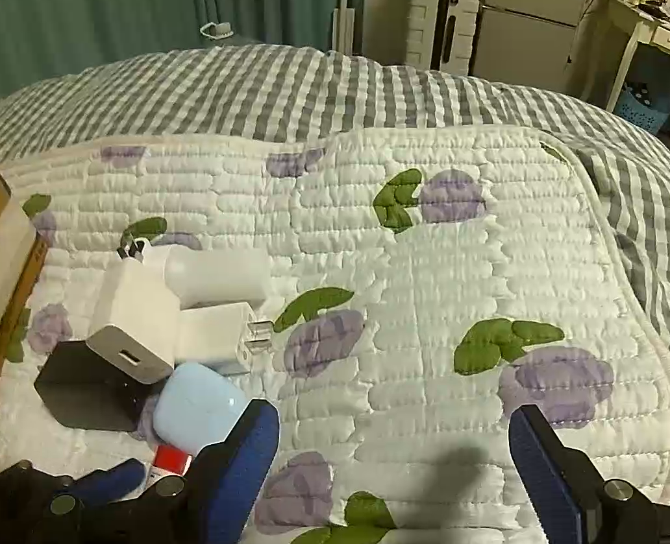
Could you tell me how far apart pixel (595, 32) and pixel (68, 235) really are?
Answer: Just about 2037 millimetres.
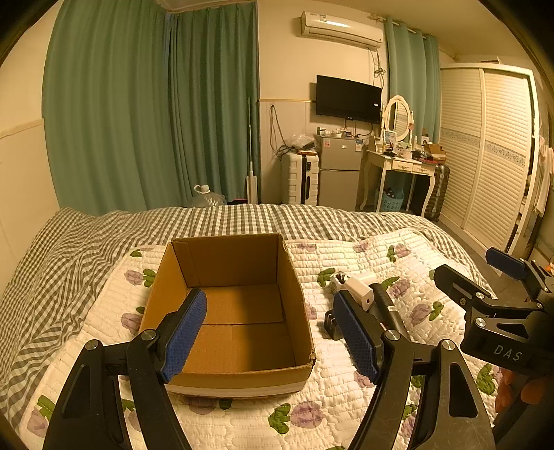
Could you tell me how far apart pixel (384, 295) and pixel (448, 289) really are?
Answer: Just about 252 millimetres.
